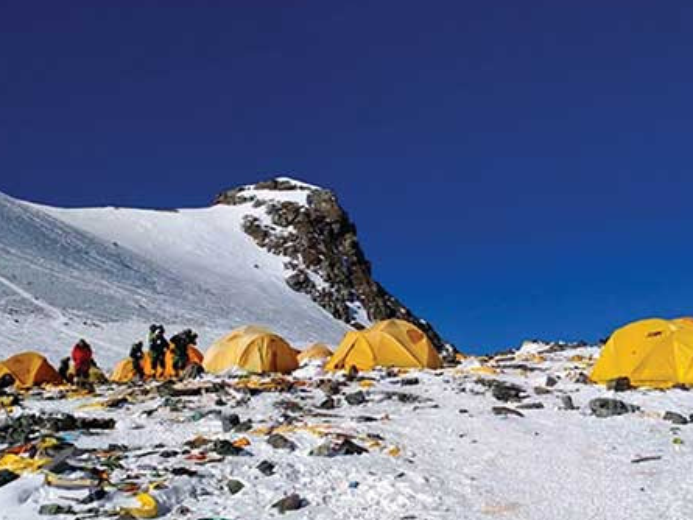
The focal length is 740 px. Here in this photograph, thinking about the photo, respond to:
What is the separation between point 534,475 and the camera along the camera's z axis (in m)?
10.5

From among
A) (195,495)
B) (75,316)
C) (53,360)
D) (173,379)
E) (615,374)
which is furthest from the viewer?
(75,316)

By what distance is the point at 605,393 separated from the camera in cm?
1752

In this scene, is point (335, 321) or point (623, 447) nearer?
point (623, 447)

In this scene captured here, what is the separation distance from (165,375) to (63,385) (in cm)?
348

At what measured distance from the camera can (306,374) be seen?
23.3 metres

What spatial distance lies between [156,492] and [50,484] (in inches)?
59.1

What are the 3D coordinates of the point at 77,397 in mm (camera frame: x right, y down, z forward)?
(-7382, 3780, 19717)

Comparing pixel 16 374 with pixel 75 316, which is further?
pixel 75 316

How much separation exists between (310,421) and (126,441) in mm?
3449

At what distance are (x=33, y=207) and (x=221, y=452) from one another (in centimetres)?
7172

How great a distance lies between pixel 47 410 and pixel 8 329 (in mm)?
23391

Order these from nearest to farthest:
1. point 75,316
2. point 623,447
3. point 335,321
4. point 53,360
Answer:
1. point 623,447
2. point 53,360
3. point 75,316
4. point 335,321

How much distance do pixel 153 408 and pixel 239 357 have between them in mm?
9169

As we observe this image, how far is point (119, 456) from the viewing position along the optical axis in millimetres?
11451

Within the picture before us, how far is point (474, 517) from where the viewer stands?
880 cm

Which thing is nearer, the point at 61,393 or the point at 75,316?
the point at 61,393

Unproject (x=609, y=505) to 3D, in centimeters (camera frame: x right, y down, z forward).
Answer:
(318, 298, 909)

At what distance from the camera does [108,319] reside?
1859 inches

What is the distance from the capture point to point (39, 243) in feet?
202

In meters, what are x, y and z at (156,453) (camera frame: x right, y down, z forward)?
(-3.07, 3.13, 11.67)

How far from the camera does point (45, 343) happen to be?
36.7 meters

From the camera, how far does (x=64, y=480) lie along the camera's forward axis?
9711mm
